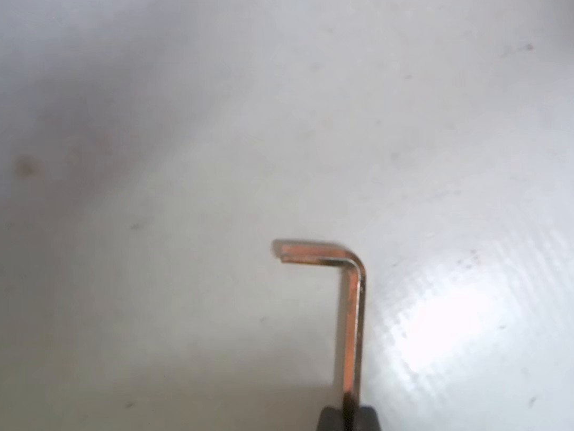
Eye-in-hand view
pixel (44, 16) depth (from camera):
0.101 m
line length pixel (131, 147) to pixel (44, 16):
0.036 m
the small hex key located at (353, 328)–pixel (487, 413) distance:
0.048 m
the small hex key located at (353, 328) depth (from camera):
0.096 m
